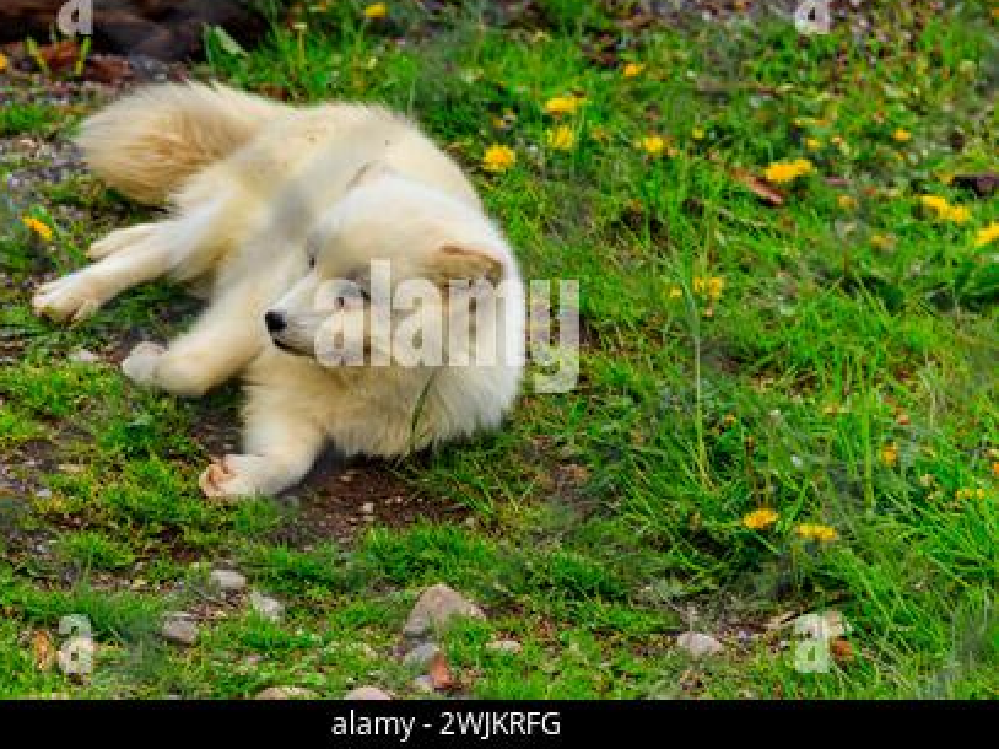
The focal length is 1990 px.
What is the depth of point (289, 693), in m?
3.15
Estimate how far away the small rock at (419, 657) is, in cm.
332.7
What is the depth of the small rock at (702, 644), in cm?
345.6
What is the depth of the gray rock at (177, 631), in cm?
331.7
